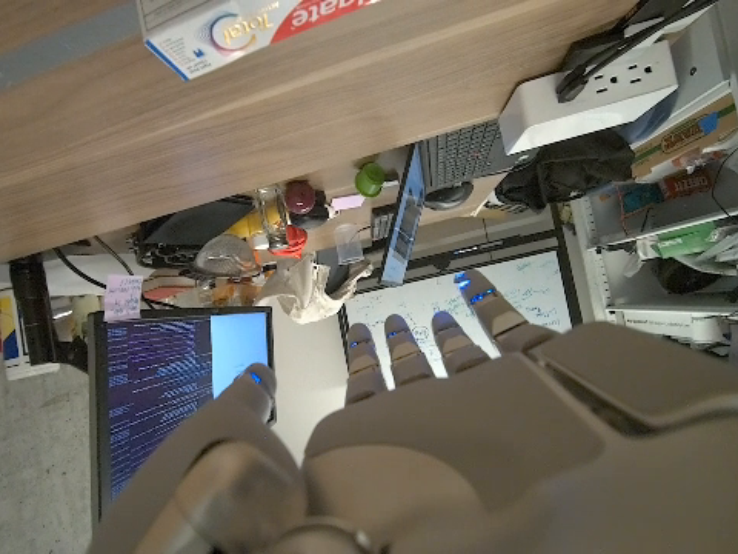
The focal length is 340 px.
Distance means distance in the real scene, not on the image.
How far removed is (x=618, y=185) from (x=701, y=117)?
0.67m

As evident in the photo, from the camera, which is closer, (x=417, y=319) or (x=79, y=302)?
(x=79, y=302)

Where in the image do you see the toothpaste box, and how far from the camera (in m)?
(288, 23), 0.190 m

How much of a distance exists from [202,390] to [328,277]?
0.80 meters

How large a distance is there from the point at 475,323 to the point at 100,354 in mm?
1704

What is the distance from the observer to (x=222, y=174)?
0.40 m

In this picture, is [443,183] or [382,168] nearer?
[382,168]

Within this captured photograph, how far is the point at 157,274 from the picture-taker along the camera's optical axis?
101.9 cm

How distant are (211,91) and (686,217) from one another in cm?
224.7

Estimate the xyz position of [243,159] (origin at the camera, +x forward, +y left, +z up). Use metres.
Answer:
(0.375, 0.141, 0.120)

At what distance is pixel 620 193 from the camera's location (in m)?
1.90

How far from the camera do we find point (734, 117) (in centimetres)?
115.5

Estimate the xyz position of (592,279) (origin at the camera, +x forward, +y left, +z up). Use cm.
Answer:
(194.3, -119.5, -1.7)

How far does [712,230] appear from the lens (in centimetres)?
131.4

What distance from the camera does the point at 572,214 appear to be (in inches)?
81.07

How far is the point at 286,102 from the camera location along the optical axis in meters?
0.30

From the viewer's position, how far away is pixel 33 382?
972 mm

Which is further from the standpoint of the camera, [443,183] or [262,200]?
[443,183]
